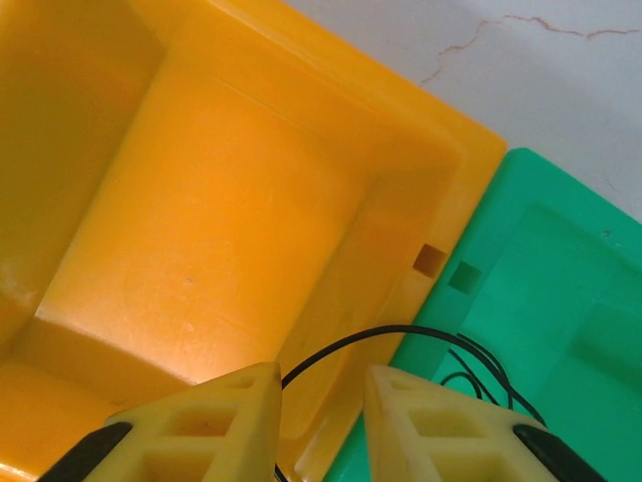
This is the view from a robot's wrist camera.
How much distance separates the camera from the surface at x=81, y=325 (mm)?

around 164 millimeters

How far apart are the green bin at x=547, y=261 and the surface at x=563, y=422 in real space, point to point (mm)?

around 70 millimeters

Tell me the distance from the viewpoint to the green bin at x=547, y=261. Measure in mm.

around 178 millimeters

